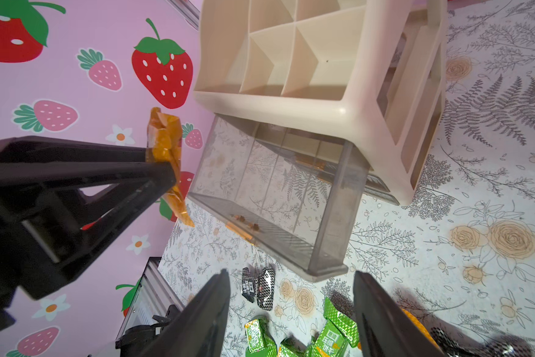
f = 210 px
left-right and up-down from the gripper axis to the shiny orange crimped cookie packet at (163, 129)	8.6 cm left, 4.9 cm up
TCP lateral offset to the divider at (271, 41)	1.6 cm left
Wrist-cam up/down from the tool axis toward the divider at (271, 41)	Up
the shiny orange crimped cookie packet at (163, 129) depth along approach from the jaw tips	7.2 cm
the divider at (271, 41) distance from viewpoint	16.7 cm
